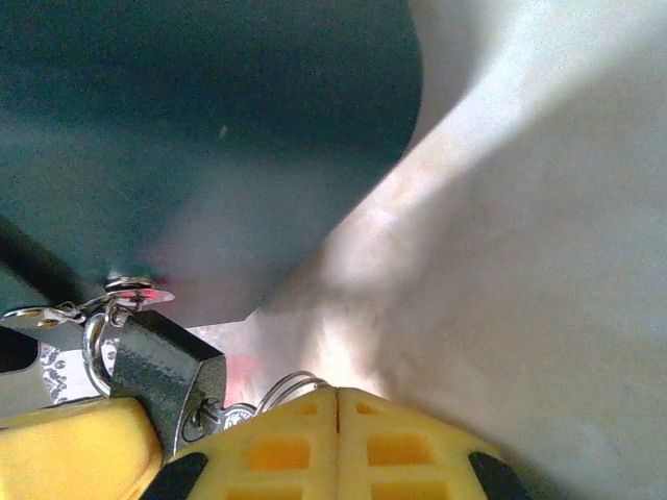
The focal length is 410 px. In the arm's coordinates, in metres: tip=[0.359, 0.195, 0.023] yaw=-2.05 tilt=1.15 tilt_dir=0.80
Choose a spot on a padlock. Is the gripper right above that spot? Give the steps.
Padlock: pixel (163, 359)
Going straight down, the gripper lands at: (383, 396)
Offset right in the image ≈ -0.019 m
Offset up in the image ≈ 0.012 m
Image right, in the arm's axes = (cos(yaw), sin(yaw)) = (cos(-2.05), sin(-2.05)) = (-0.461, -0.887)
Image up, in the arm's axes = (-sin(yaw), cos(yaw)) = (0.887, -0.461)
Move = offset right × image right + offset up × image up = -0.019 × (-0.461, -0.887) + 0.012 × (0.887, -0.461) = (0.019, 0.011) m
Goal = tip + move = (0.359, 0.195) + (0.019, 0.011) = (0.378, 0.206) m
Length of the move = √(0.019² + 0.011²) = 0.022 m
Lined up (within 0.02 m)? 0.022 ≥ 0.02, so no
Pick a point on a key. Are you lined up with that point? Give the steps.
Key: pixel (216, 415)
Going straight down, the gripper lands at: (383, 396)
Offset right in the image ≈ -0.017 m
Offset up in the image ≈ -0.004 m
Image right, in the arm's axes = (cos(yaw), sin(yaw)) = (cos(-2.05), sin(-2.05)) = (-0.461, -0.887)
Image up, in the arm's axes = (-sin(yaw), cos(yaw)) = (0.887, -0.461)
Move = offset right × image right + offset up × image up = -0.017 × (-0.461, -0.887) + (-0.004) × (0.887, -0.461) = (0.004, 0.017) m
Goal = tip + move = (0.359, 0.195) + (0.004, 0.017) = (0.363, 0.212) m
Length of the move = √(0.004² + 0.017²) = 0.017 m
Lined up (within 0.02 m)? 0.017 < 0.02, so yes
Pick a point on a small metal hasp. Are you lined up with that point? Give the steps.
Small metal hasp: pixel (130, 283)
Going straight down, the gripper lands at: (383, 396)
Offset right in the image ≈ -0.032 m
Offset up in the image ≈ 0.027 m
Image right, in the arm's axes = (cos(yaw), sin(yaw)) = (cos(-2.05), sin(-2.05)) = (-0.461, -0.887)
Image up, in the arm's axes = (-sin(yaw), cos(yaw)) = (0.887, -0.461)
Move = offset right × image right + offset up × image up = -0.032 × (-0.461, -0.887) + 0.027 × (0.887, -0.461) = (0.039, 0.016) m
Goal = tip + move = (0.359, 0.195) + (0.039, 0.016) = (0.398, 0.211) m
Length of the move = √(0.039² + 0.016²) = 0.042 m
Lined up (within 0.02 m)? 0.042 ≥ 0.02, so no
